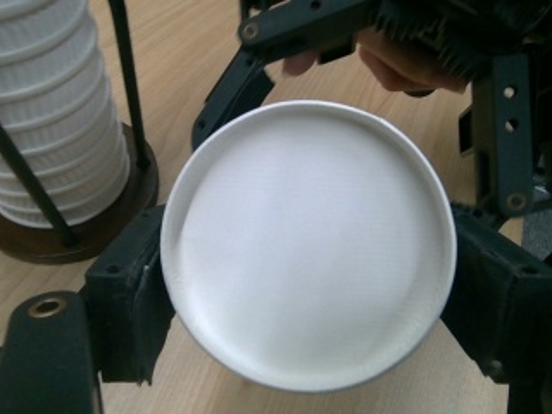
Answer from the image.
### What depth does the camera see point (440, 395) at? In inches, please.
7.7 inches

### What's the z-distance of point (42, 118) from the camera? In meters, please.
0.142 meters

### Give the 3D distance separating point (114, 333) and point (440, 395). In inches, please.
7.4 inches

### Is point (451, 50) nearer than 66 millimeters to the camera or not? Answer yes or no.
no

